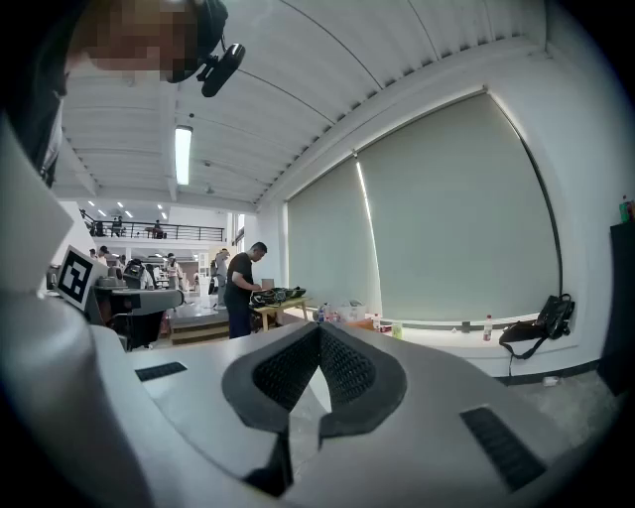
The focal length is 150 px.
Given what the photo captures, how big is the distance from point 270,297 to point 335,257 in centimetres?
101.1

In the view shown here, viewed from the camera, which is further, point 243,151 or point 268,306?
point 243,151

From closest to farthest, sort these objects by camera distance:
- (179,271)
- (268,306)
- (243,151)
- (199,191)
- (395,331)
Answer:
(395,331) → (268,306) → (243,151) → (199,191) → (179,271)

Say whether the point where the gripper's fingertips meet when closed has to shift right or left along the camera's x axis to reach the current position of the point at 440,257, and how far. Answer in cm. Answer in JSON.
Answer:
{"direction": "right", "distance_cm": 110.0}

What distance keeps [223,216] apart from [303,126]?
7.510 meters

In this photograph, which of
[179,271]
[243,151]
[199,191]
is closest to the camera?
[243,151]

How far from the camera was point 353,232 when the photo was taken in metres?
1.835

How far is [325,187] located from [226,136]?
163.1 cm

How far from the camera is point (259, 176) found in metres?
2.663

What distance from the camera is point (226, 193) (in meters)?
3.097

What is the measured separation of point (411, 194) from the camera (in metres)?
1.290

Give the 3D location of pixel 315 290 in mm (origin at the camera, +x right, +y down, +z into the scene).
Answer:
(-29, 636, 2368)

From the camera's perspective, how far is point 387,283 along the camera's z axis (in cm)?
148.4

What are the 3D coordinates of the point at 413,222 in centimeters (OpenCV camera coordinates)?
(93.4, -27.4, 128.8)

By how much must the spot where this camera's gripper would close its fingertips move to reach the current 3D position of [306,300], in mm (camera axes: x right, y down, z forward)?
(-147, 651, 1964)

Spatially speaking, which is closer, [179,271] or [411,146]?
[411,146]

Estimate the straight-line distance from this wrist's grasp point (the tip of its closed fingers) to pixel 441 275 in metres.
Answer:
1.494

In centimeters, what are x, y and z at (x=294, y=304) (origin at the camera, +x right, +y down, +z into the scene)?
(-29.2, 68.6, 185.1)

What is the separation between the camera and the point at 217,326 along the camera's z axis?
2678 millimetres

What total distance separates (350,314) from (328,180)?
1926 millimetres

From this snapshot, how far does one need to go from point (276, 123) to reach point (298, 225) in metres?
1.688

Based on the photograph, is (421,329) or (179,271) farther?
(179,271)

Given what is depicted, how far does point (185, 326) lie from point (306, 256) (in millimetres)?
2963

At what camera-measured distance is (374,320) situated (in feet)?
4.440

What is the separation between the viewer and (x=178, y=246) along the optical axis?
5779 millimetres

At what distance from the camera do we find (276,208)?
120.28 inches

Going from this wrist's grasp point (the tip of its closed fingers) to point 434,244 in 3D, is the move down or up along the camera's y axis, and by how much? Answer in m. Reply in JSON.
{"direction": "up", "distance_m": 0.111}
